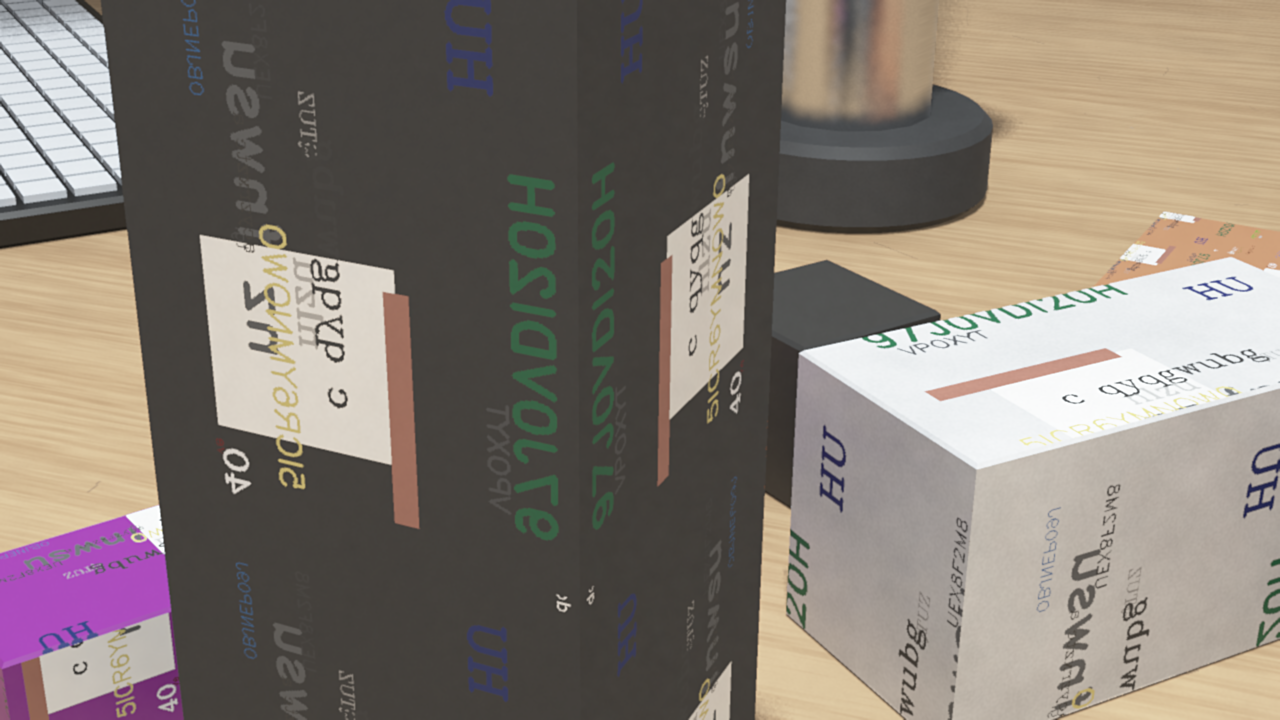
Which of the spot at pixel column 962, row 303 and the spot at pixel column 805, row 398 is at the greater distance from the camera?

the spot at pixel column 962, row 303

Estimate the camera's range to the spot at pixel column 574, row 4.

~21.0 cm

From the camera's point of view, which is nearer: the spot at pixel column 72, row 542 or the spot at pixel column 108, row 387?

the spot at pixel column 72, row 542

Camera distance of the spot at pixel column 144, row 418?

~53.2 cm

How much distance separates the camera from the spot at pixel column 481, row 438?

~24.0 cm

How far is the spot at pixel column 962, row 303 located from the spot at pixel column 108, row 387?

~29.2 cm

how far apart the spot at pixel column 481, row 438 and the spot at pixel column 144, row 418

~31.9 cm

